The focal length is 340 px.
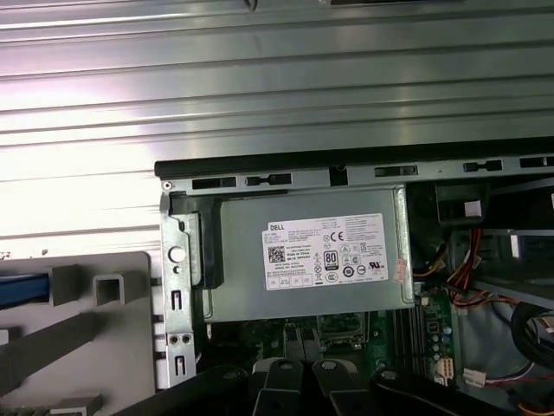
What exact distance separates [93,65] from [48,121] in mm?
82

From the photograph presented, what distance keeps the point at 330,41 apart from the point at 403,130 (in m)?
0.131

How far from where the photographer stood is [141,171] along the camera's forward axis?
14.93 inches

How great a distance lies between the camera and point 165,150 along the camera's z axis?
0.381m

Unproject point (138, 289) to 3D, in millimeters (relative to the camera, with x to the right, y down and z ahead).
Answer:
(-145, 81, 357)

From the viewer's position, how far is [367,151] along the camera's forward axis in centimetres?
21.0

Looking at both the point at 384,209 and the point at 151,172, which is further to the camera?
the point at 151,172

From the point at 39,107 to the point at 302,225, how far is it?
1.158ft

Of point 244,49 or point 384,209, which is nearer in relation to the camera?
point 384,209

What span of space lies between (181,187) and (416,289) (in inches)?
10.37

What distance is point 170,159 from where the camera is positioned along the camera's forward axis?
38.0 centimetres

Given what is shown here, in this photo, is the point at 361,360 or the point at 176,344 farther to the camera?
the point at 361,360

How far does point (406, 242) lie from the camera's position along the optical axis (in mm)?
217

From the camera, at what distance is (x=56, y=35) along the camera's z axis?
387 mm

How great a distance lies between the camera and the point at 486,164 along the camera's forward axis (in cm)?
21.1

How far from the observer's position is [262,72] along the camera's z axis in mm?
385

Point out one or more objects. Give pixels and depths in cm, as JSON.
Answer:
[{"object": "blue strip", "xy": [19, 290], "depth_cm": 29.4}, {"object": "grey holder", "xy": [52, 349], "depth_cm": 29.5}]

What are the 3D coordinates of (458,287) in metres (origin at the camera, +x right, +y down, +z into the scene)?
(0.170, 0.070, 0.319)
